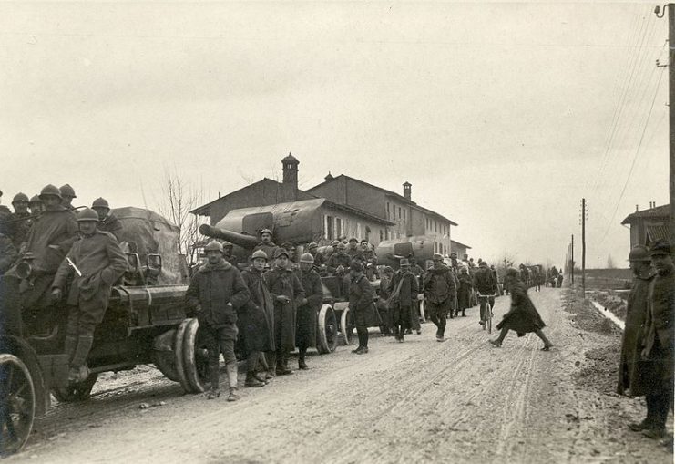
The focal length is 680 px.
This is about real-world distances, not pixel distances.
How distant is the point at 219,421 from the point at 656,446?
13.3 ft

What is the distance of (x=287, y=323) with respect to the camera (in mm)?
10289

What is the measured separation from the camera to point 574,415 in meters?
7.01

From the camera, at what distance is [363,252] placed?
1708 centimetres

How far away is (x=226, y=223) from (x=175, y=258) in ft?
15.5

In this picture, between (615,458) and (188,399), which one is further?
(188,399)

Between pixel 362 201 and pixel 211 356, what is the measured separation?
162 feet

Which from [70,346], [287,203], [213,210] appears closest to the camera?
[70,346]

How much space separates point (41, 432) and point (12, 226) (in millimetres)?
2659

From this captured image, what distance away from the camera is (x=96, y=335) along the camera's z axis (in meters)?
7.56

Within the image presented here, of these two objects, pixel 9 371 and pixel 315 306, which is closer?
pixel 9 371

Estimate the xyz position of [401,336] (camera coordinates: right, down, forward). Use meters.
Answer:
(1.43, 2.35, 15.13)

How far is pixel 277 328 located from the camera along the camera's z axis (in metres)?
10.2

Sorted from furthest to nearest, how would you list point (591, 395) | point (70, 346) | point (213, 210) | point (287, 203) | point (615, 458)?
point (213, 210)
point (287, 203)
point (591, 395)
point (70, 346)
point (615, 458)

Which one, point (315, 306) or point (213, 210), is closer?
point (315, 306)

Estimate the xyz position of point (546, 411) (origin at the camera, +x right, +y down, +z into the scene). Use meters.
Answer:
(2.23, 1.92, 7.22)

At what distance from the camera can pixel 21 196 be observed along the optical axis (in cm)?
908

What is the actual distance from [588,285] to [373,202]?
2345 cm

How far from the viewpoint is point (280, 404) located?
7707 mm

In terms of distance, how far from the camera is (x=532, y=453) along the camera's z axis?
5543 millimetres

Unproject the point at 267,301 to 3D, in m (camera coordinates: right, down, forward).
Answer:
(-1.01, 0.99, 9.70)

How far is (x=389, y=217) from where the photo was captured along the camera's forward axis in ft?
197

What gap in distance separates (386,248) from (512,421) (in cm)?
1742
